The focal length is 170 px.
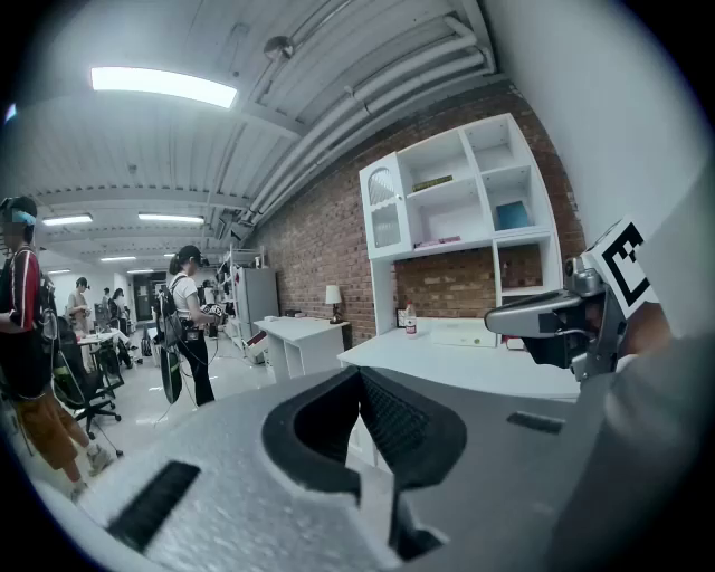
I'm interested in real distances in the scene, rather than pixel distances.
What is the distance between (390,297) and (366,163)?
1.297m

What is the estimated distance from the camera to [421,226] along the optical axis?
105.8 cm

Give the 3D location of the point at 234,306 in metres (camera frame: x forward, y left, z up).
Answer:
(2.614, 2.229, -0.385)

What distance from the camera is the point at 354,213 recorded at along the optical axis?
1.559 metres

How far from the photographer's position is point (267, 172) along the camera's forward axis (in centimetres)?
214.4

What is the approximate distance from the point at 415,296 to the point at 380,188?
2.631 feet

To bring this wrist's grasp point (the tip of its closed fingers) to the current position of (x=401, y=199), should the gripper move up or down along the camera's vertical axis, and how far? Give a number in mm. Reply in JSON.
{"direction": "up", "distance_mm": 551}

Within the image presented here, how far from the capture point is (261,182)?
7.730 ft

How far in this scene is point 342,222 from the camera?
5.487 ft

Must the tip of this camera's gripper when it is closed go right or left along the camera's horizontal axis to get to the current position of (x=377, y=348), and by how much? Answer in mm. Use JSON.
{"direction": "right", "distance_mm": 94}

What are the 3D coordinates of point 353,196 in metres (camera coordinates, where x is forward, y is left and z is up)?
(1.556, 0.048, 0.886)

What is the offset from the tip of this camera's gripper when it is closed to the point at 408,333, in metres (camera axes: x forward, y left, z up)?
(0.847, -0.287, -0.233)

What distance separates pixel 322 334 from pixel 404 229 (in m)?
1.073

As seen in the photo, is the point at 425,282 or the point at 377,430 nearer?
the point at 377,430

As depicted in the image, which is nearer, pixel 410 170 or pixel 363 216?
pixel 410 170

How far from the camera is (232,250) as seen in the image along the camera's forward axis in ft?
8.448

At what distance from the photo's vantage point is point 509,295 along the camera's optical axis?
2.102ft

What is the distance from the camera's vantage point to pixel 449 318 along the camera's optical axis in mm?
1052

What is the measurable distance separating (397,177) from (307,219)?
4.899ft

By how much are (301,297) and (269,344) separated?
75.0 centimetres

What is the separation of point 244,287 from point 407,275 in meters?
2.346

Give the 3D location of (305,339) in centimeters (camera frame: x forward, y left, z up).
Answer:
(129.0, 42.6, -43.5)

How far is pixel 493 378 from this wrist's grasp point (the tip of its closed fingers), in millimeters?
615

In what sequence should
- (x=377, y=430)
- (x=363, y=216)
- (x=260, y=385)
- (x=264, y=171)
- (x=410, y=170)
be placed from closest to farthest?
(x=377, y=430), (x=410, y=170), (x=363, y=216), (x=260, y=385), (x=264, y=171)

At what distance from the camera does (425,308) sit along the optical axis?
3.885 ft

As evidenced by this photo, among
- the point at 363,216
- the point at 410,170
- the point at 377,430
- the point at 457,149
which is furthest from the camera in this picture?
the point at 363,216

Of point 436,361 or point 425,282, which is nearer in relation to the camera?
point 436,361
